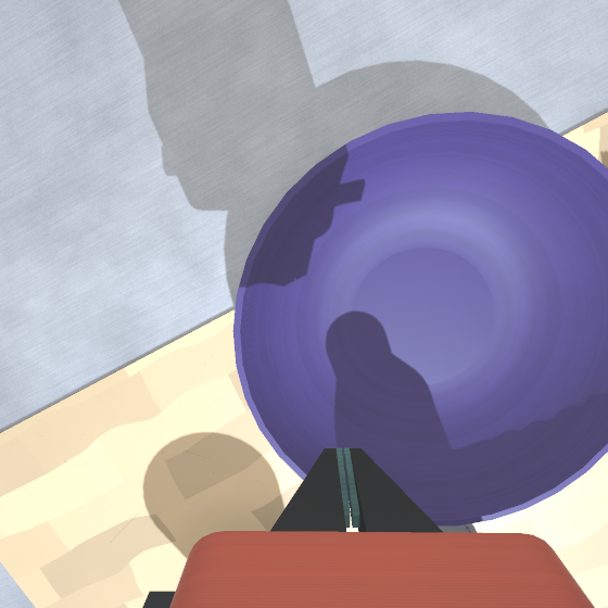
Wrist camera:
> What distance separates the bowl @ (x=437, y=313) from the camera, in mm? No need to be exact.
213
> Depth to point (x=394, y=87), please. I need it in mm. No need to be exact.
198
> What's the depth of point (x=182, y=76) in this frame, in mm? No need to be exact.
200
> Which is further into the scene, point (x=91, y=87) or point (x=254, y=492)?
point (x=254, y=492)
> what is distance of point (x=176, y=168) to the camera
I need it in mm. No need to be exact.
208
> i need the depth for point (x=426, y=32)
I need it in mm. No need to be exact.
193
